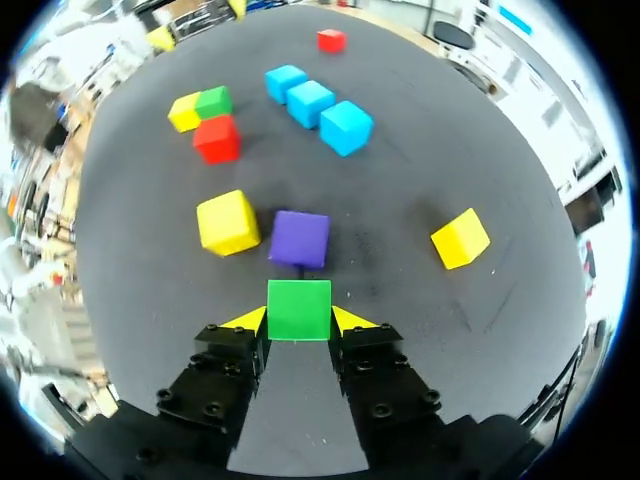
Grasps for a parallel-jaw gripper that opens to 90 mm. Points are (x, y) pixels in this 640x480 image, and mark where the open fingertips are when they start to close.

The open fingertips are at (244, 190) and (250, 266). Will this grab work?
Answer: Yes

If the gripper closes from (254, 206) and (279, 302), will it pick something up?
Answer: No

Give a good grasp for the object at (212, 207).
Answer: [[229, 188], [242, 277]]

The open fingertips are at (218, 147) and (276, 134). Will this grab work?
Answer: No

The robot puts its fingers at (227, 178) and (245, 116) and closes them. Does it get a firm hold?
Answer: Yes

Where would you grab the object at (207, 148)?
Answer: [[195, 151], [249, 139]]

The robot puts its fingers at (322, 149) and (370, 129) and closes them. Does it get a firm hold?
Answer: Yes

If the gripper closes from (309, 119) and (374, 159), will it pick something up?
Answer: No

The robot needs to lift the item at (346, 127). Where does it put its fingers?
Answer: [[316, 127], [356, 155]]

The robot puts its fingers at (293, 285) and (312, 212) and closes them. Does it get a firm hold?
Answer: Yes

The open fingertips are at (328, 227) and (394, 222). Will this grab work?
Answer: No

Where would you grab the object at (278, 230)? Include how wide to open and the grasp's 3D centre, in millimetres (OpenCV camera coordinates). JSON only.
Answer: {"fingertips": [[265, 221], [342, 272]], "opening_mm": 62, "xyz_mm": [-2, 9, 138]}

